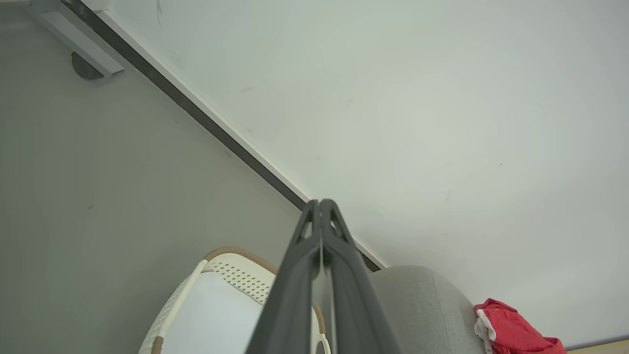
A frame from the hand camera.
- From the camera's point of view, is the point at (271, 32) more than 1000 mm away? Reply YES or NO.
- NO
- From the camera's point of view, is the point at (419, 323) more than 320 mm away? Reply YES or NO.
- YES
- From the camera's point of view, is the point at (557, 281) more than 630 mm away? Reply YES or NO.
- YES
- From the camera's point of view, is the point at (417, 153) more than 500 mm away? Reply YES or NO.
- YES
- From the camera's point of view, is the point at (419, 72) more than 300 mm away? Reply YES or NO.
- YES
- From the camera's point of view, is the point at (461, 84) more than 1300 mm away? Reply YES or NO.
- NO
